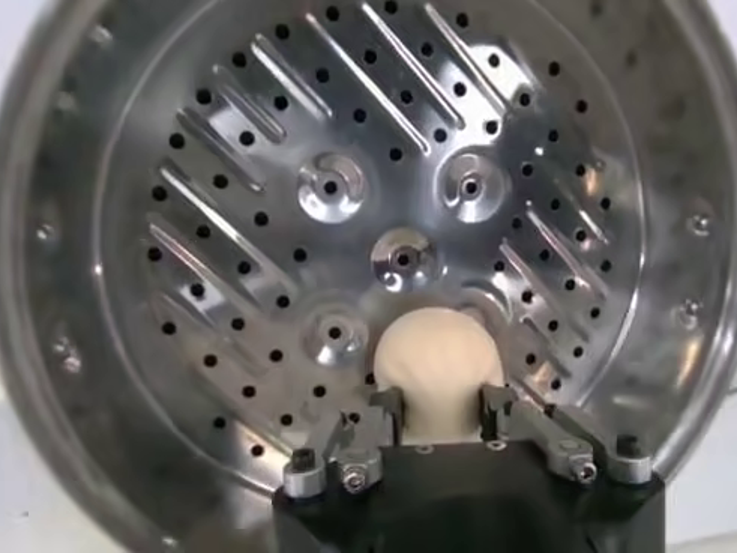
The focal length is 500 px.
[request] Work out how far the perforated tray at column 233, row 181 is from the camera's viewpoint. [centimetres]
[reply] 23.2 centimetres
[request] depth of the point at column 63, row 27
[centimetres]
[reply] 16.6 centimetres
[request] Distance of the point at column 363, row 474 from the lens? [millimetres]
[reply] 143 millimetres
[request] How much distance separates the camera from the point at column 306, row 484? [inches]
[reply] 5.6 inches
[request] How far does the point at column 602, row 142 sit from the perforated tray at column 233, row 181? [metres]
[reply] 0.184 metres
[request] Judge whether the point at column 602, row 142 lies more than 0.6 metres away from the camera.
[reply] no
